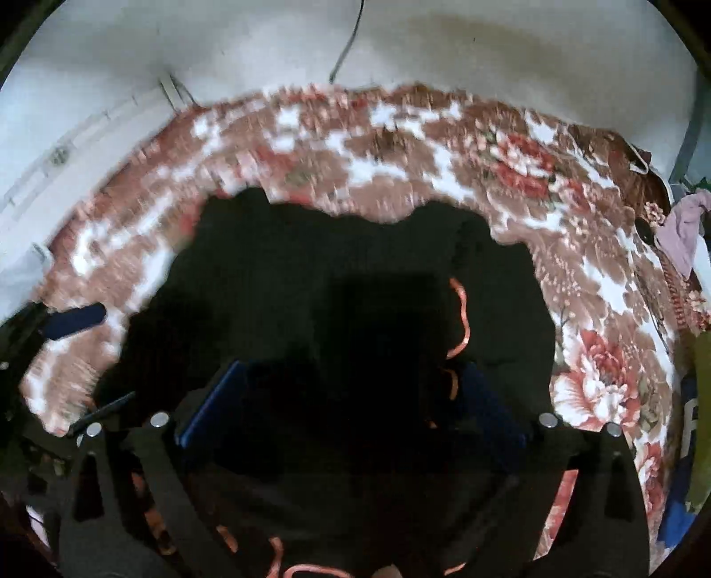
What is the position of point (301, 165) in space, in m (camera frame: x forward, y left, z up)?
(0.486, 0.105, 0.240)

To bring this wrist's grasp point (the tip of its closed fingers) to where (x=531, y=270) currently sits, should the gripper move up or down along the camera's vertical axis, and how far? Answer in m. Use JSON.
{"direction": "up", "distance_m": 0.057}

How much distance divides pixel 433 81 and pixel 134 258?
35.07 inches

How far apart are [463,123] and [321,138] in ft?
1.221

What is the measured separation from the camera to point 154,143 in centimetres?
67.5

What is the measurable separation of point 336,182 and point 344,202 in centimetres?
5.9

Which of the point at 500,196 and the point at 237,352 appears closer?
the point at 237,352

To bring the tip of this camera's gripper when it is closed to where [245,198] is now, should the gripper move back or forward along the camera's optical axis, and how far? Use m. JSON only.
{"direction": "forward", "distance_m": 0.161}

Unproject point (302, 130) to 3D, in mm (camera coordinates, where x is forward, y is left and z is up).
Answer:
(600, 134, 401)

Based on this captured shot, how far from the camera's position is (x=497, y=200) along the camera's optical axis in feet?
1.388

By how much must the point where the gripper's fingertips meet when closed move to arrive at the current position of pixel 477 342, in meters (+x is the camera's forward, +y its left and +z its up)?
(0.087, -0.104, -0.010)

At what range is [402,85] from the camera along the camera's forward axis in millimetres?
657

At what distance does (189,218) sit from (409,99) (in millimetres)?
655

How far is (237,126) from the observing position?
25.44 inches

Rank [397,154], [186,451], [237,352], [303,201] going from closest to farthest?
[186,451]
[237,352]
[303,201]
[397,154]

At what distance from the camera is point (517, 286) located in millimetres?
255

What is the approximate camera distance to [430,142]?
545mm

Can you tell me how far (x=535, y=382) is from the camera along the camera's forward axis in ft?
0.648

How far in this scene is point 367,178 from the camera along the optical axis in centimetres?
45.3

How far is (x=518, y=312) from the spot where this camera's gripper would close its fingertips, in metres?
0.194

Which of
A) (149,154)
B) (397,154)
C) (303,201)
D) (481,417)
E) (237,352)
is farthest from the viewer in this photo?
(149,154)

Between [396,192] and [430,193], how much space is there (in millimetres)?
58

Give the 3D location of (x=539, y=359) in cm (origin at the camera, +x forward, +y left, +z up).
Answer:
(21.1, -17.5, -6.7)

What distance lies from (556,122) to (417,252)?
31.23 inches

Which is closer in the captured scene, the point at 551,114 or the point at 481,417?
the point at 481,417

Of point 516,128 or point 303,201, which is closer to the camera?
point 303,201

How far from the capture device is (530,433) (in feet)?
0.199
